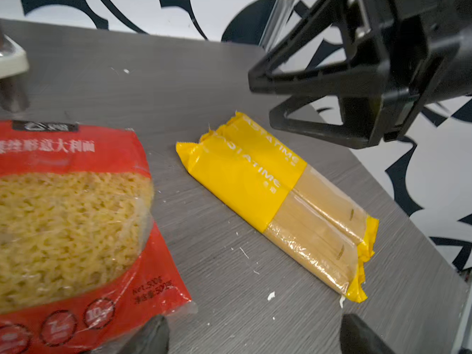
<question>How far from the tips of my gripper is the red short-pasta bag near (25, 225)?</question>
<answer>It's 7.8 inches.</answer>
